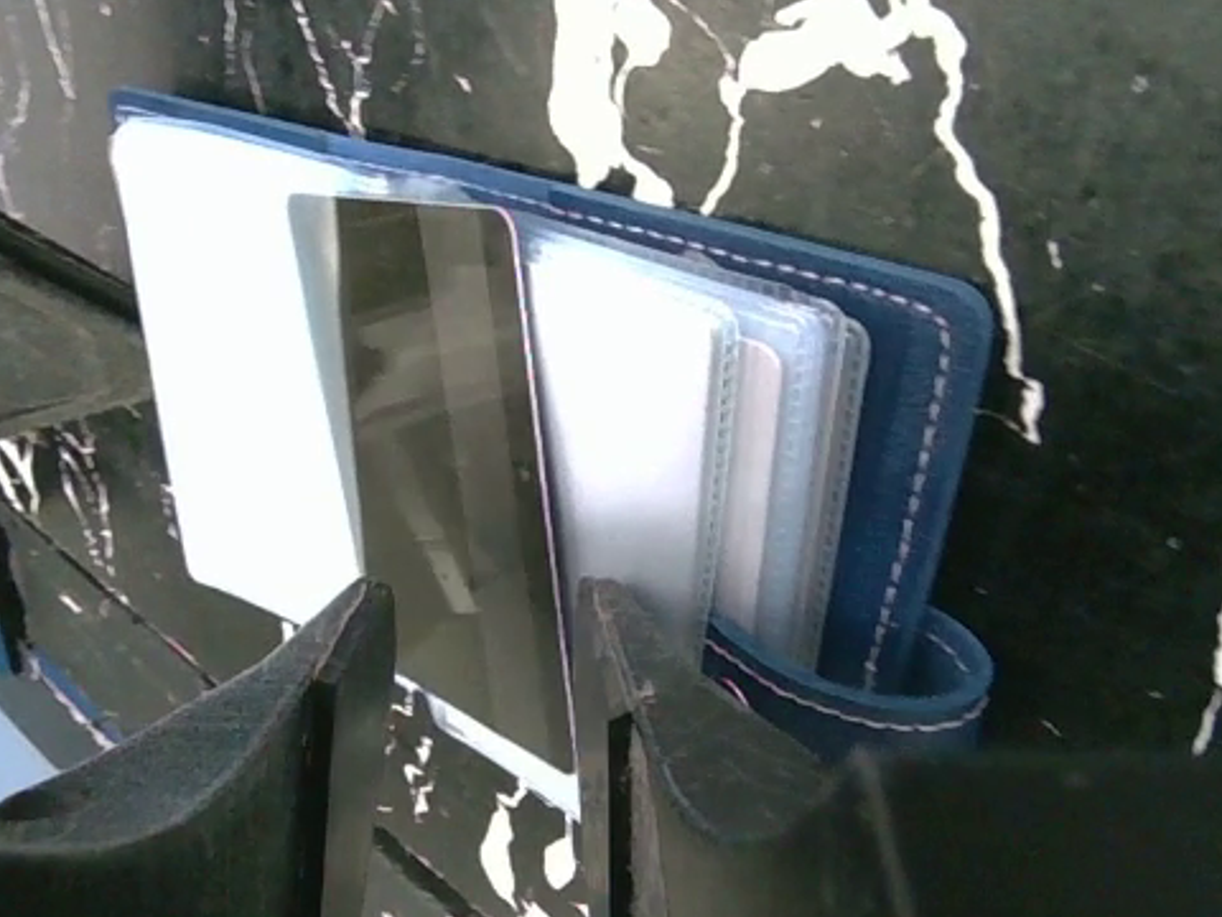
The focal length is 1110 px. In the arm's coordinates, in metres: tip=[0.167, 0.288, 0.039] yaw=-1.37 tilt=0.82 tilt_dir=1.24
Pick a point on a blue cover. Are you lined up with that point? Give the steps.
Blue cover: pixel (889, 696)
Spot straight below the gripper: (540, 565)
Gap right in the picture ≈ 0.052 m
Gap up in the picture ≈ 0.005 m, after correcting for the viewing angle (in raw pixels, the point is below the landing spot)
Picture right, in the arm's axes = (cos(yaw), sin(yaw)) = (cos(-1.37), sin(-1.37)) = (0.199, -0.980)
Picture up, in the arm's axes = (-sin(yaw), cos(yaw)) = (0.980, 0.199)
Move = gap right * picture right + gap up * picture up = 0.052 * (0.199, -0.980) + 0.005 * (0.980, 0.199) = (0.015, -0.050) m
New position = tip + move = (0.167, 0.288) + (0.015, -0.050) = (0.182, 0.238) m
Distance to move = sqrt(0.015^2 + (-0.050)^2) = 0.052 m
Lined up (within 0.02 m)? 0.052 >= 0.02, so no
